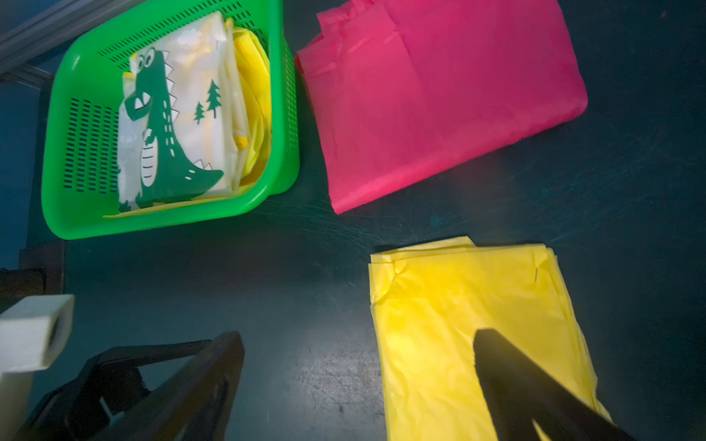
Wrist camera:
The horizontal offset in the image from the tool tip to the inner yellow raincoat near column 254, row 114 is 13.3 cm to the left.
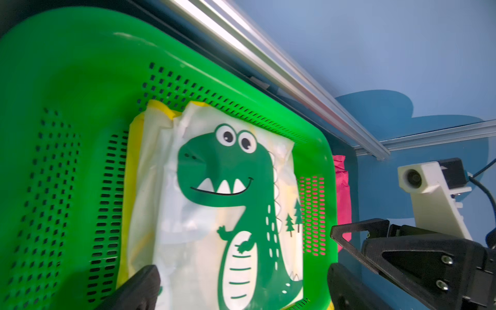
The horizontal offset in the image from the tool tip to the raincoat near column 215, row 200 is 3.1 cm to the left.
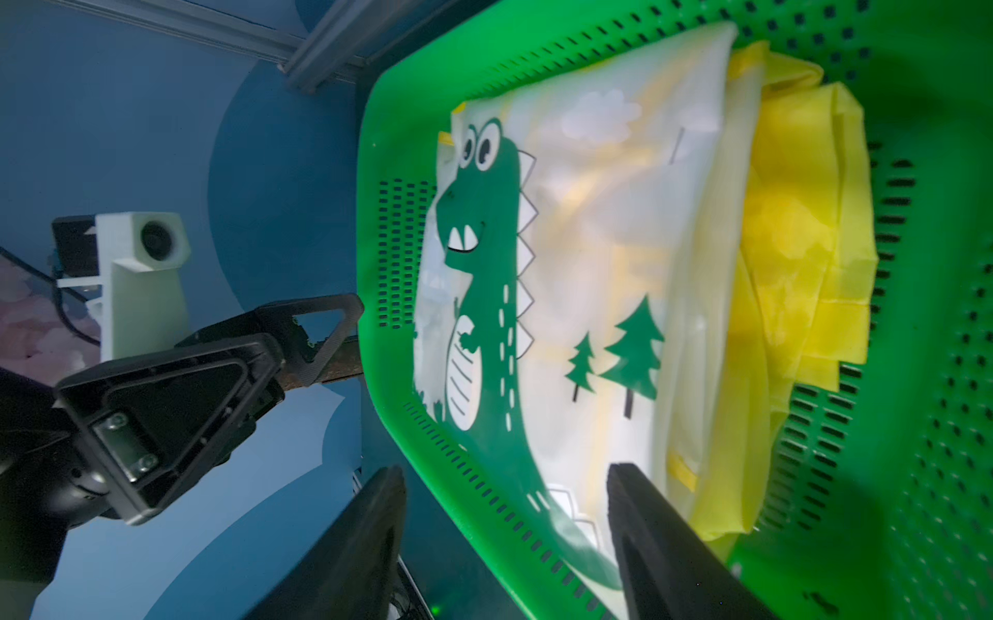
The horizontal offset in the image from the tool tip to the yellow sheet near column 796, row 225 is 11.6 cm to the right.
